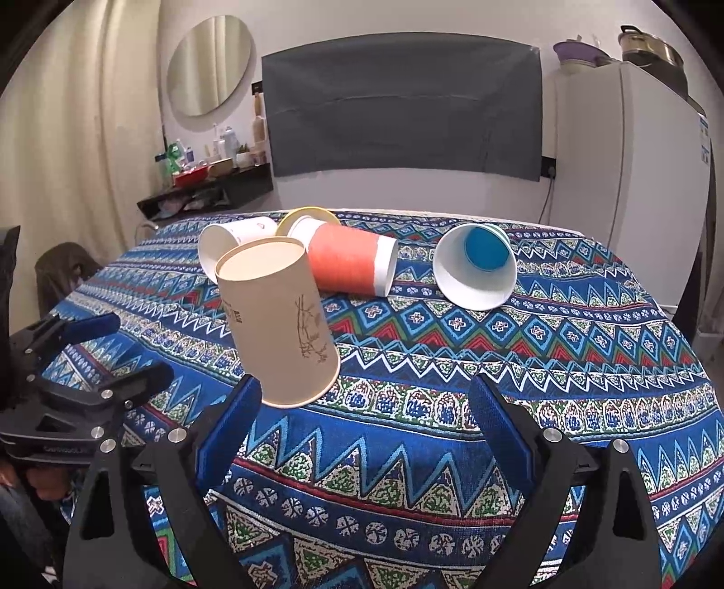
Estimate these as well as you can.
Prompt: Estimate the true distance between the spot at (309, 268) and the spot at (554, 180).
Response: approx 47.0 inches

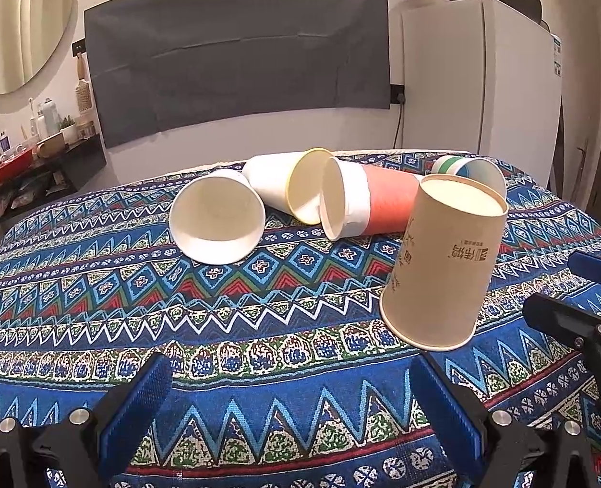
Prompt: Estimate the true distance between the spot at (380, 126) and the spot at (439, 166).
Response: approx 38.1 inches

